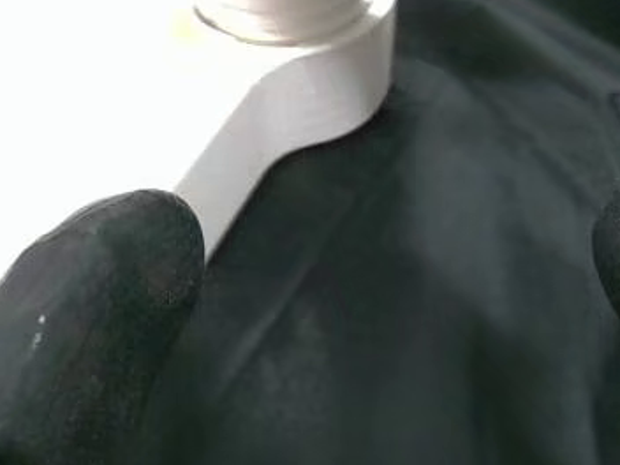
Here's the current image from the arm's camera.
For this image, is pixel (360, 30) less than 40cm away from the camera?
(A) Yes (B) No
A
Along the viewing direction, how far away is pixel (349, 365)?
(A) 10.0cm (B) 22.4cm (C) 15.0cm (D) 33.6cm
C
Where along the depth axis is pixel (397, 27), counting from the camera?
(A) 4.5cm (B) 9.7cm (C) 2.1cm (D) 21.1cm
D
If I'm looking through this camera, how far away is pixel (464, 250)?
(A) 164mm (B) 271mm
A
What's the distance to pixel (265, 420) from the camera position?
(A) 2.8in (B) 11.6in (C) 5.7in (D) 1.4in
C
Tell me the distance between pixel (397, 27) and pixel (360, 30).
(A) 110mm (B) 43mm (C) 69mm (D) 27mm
B
